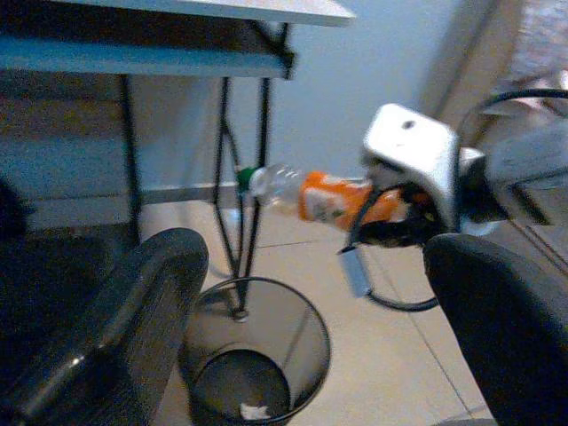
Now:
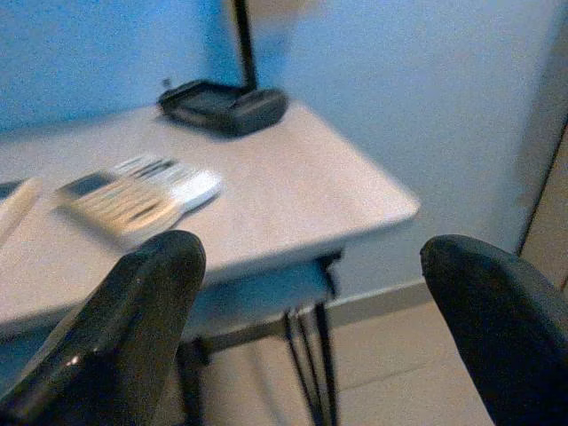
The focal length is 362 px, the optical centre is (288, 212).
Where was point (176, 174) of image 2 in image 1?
out of view
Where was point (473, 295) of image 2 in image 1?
on the gripper
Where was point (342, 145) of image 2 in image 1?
out of view
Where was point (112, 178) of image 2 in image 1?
out of view
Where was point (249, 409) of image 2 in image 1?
hidden
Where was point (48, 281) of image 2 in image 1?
out of view
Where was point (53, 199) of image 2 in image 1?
out of view
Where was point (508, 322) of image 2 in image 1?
on the gripper
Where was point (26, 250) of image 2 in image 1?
out of view
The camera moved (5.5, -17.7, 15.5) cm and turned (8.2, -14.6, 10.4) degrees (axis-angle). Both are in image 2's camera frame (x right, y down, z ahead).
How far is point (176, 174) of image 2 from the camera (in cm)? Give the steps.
Match in image 1: out of view, so can't triangulate
Estimated depth ≈ 29.9 cm
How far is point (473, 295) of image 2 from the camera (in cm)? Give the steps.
Match in image 1: it moves with the camera, so can't triangulate
Estimated depth ≈ 7.8 cm
